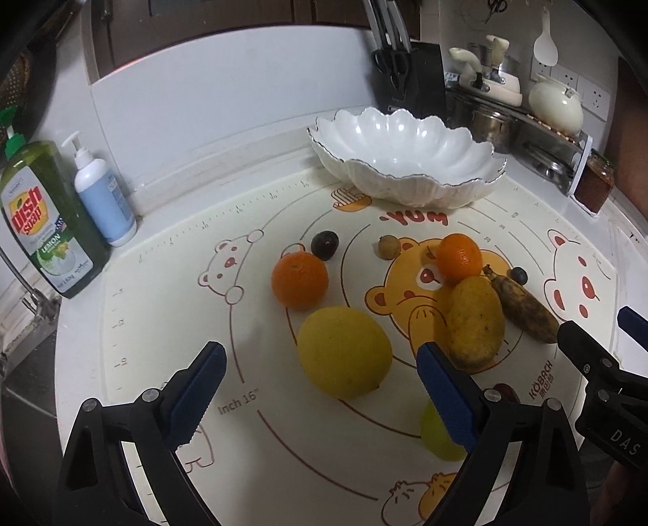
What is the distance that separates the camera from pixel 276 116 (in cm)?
37.4

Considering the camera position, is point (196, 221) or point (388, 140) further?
point (388, 140)

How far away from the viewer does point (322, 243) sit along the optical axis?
22.6cm

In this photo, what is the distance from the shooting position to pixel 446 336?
0.179 meters

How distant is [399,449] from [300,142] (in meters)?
0.474

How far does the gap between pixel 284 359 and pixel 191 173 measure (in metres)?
0.337

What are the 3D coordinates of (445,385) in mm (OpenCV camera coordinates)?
(47, 42, 79)

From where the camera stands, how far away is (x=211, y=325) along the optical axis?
0.198 metres

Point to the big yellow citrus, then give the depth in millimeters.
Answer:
(344, 351), 129 millimeters

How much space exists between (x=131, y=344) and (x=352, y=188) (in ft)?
1.064

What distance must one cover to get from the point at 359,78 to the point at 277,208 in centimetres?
36.4

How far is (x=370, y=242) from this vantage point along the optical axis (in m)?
0.251

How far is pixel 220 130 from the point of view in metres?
0.336

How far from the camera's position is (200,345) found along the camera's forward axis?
7.31 inches

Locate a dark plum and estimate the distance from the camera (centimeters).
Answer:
[325, 244], 22.6 centimeters

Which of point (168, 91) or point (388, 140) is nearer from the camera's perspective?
point (168, 91)

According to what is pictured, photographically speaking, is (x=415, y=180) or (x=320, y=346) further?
(x=415, y=180)

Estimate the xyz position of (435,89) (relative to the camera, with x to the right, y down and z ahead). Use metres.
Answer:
(0.230, -0.373, 0.360)

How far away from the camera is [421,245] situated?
0.807 feet
